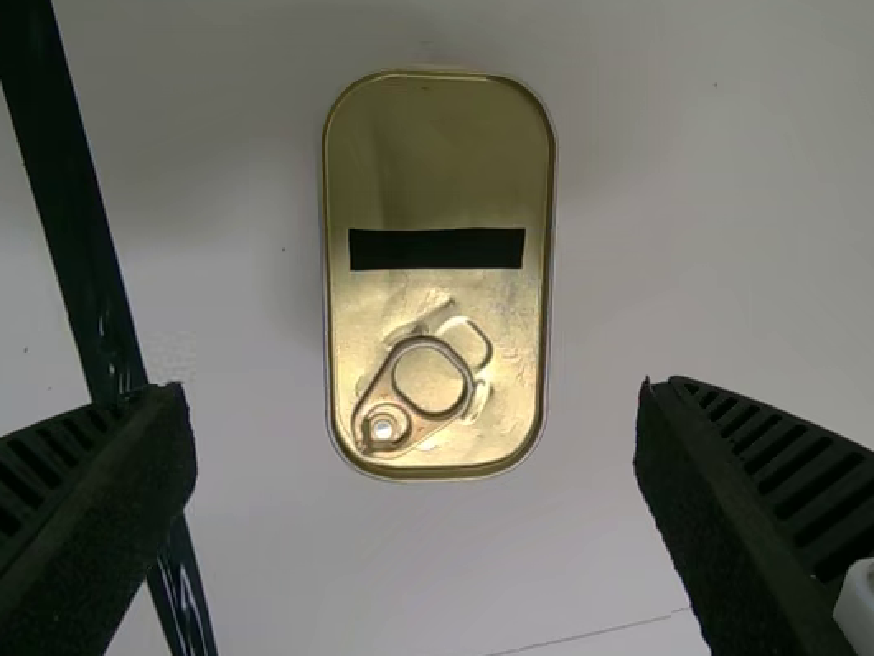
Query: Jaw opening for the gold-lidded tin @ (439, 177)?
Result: around 2.2 in
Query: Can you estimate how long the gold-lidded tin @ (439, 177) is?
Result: around 4.0 in
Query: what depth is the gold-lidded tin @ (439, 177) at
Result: around 6.1 in
